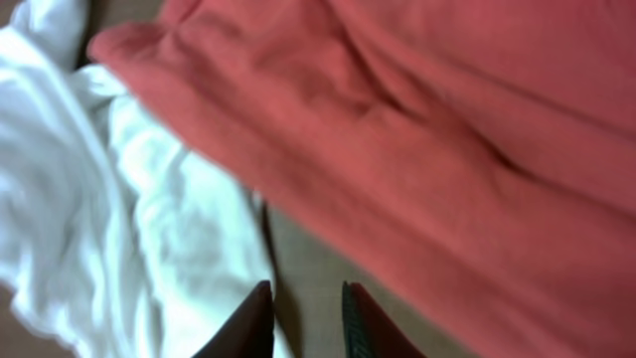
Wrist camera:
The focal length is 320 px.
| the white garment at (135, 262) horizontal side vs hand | left |
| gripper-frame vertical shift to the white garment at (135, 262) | 5.9 cm down |
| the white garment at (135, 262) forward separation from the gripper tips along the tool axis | 8.6 cm |
